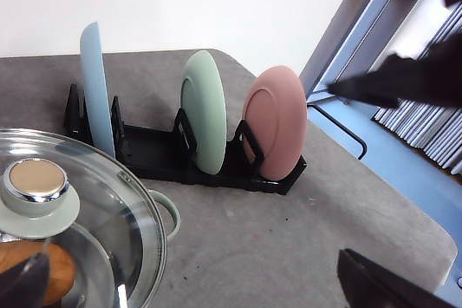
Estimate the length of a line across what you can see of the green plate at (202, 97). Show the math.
Real size ≈ 19.0 cm
Opposite edges: (196, 53), (211, 173)
Apparent size = sqrt((211 - 196)^2 + (173 - 53)^2) = 121 px
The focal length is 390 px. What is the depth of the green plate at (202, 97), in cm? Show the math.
Depth = focal length * real size / apparent size = 390 * 19.0 / 121 = 61.2 cm
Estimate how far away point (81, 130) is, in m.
0.553
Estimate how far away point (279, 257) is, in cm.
61.1
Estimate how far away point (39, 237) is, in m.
0.294
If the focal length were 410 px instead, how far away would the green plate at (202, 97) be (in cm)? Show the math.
Depth = focal length * real size / apparent size = 410 * 19.0 / 121 = 64.4 cm
